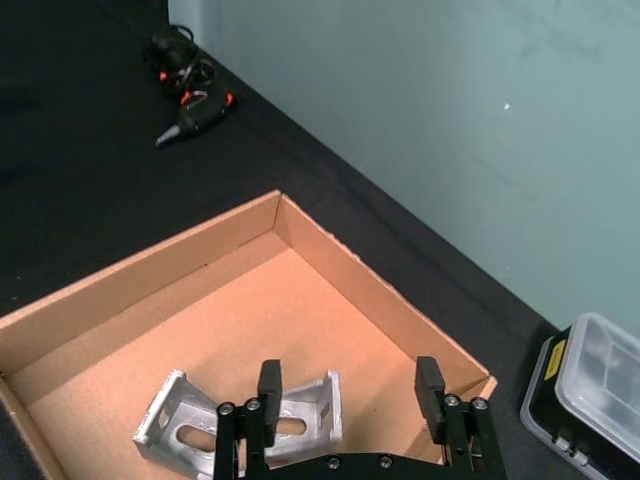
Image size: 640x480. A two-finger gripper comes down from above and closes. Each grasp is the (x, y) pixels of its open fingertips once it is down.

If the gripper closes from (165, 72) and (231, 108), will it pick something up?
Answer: No

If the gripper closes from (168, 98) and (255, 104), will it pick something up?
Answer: No

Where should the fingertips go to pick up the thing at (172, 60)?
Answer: [[152, 87], [239, 91]]

